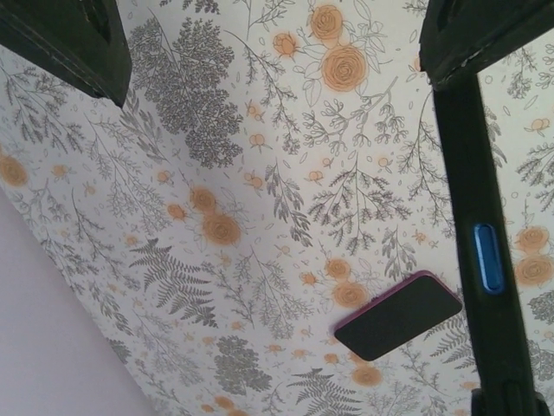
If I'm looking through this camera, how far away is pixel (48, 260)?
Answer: around 51.7 cm
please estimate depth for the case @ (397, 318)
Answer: around 44.3 cm
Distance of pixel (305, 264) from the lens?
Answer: around 43.8 cm
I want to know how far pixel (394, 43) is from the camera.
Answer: around 31.1 cm
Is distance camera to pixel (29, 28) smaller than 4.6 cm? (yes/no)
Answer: no
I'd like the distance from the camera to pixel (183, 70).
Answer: around 35.2 cm
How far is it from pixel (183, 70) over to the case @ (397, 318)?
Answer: around 36.3 cm
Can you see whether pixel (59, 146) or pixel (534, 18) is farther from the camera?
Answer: pixel (59, 146)
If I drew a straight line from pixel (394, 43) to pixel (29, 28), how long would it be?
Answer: around 30.6 cm
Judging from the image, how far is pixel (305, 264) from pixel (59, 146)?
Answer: around 31.2 cm
